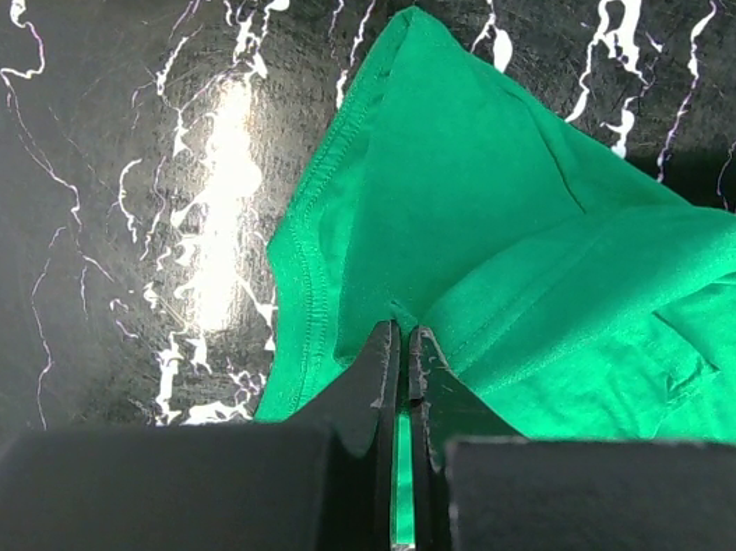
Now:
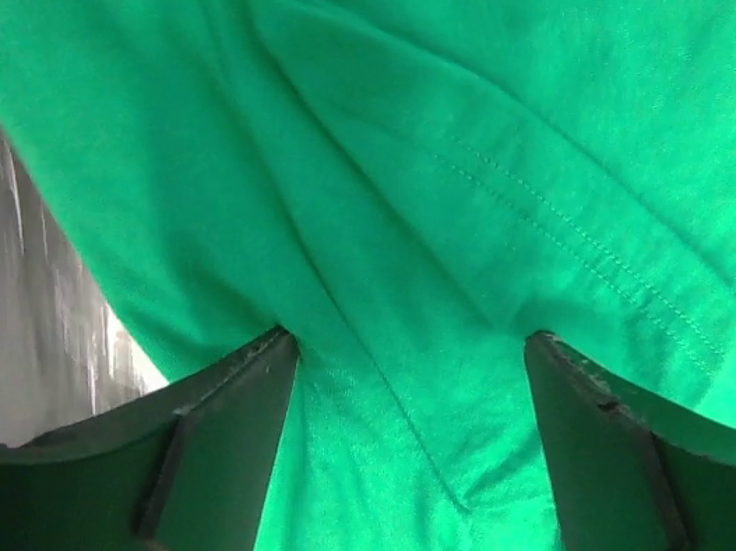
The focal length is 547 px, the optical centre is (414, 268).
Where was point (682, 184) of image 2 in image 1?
out of view
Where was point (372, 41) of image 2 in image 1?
out of view
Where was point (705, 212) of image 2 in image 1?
out of view
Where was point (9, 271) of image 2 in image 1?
out of view
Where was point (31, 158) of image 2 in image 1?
out of view
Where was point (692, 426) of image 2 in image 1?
on the gripper
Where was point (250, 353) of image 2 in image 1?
on the gripper
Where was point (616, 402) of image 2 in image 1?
on the gripper
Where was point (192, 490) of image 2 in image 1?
on the gripper
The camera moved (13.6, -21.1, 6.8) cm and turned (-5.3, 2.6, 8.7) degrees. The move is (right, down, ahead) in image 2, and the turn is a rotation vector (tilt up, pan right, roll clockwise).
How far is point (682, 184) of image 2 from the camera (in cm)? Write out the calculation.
In image 1: out of view, so can't triangulate
Depth ≈ 14.6 cm
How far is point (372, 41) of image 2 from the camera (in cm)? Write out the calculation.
In image 1: out of view, so can't triangulate
Depth ≈ 11.8 cm
